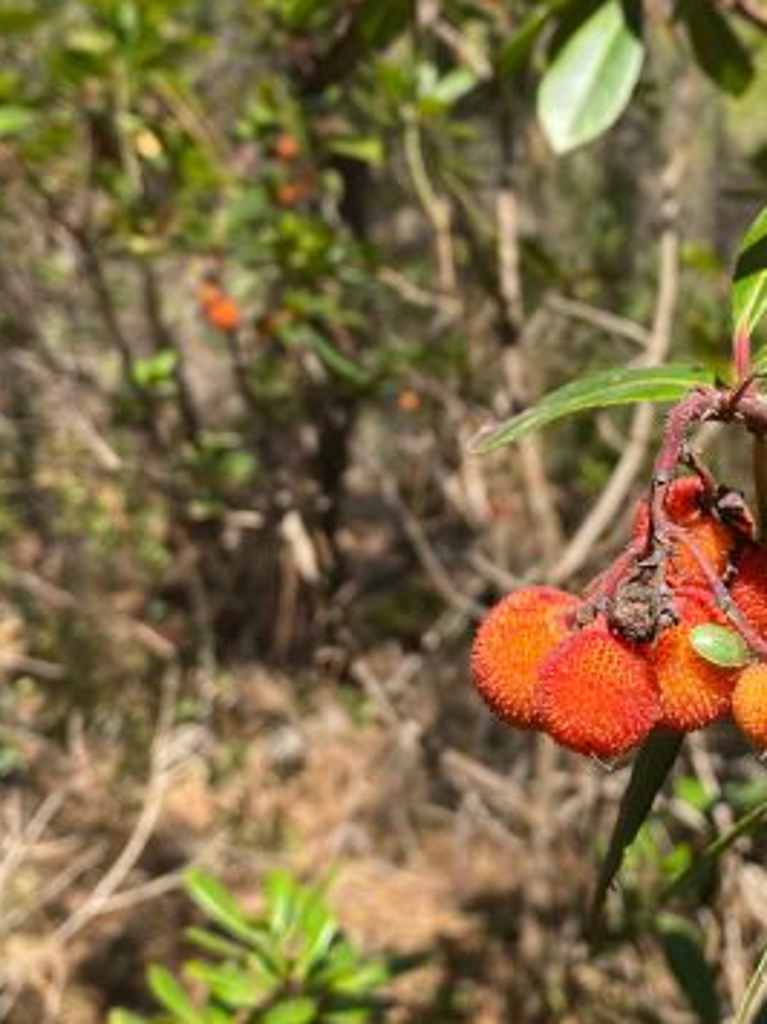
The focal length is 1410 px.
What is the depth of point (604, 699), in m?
0.21
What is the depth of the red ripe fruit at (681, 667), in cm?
21.3
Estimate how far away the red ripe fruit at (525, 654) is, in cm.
22.5
